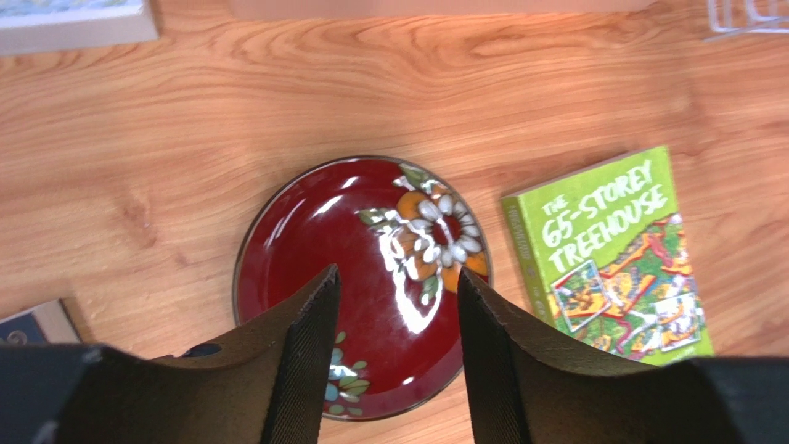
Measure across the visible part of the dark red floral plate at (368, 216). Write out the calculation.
True size ≈ 15.2 cm
Edges: (282, 189), (456, 374)
Size in the image = √((456 − 282)² + (374 − 189)²) = 254 px
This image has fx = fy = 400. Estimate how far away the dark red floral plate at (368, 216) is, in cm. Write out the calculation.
Distance from the camera = focal length × true size / size in the image = 400 × 15.2 / 254 = 23.9 cm
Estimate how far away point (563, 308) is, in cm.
27.5
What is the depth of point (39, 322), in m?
0.18
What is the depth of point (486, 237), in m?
0.28
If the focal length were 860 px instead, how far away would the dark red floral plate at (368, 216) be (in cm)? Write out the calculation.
Distance from the camera = focal length × true size / size in the image = 860 × 15.2 / 254 = 51.5 cm
